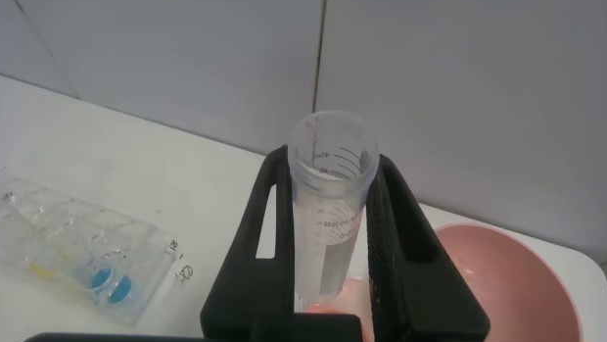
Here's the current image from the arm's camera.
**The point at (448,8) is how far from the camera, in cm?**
24.6 centimeters

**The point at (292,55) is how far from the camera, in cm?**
32.6 centimeters

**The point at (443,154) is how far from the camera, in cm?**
35.8 centimeters

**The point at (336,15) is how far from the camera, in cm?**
27.9 centimeters

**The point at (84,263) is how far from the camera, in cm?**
31.0 centimeters

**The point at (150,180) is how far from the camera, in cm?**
43.3 centimeters

